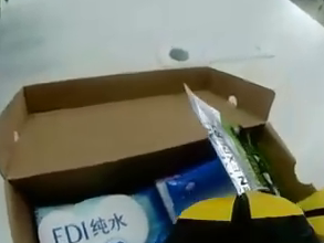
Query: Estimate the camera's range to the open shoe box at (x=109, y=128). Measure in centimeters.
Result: Maybe 27.7 cm.
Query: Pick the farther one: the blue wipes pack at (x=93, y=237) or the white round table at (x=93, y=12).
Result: My answer is the white round table.
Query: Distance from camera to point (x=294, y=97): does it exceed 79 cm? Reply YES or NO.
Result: NO
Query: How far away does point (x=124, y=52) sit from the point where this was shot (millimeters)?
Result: Close to 447 mm.
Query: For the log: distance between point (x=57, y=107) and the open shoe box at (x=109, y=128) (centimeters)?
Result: Around 10.3 cm.
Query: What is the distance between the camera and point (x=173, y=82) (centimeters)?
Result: 36.5 cm from the camera.
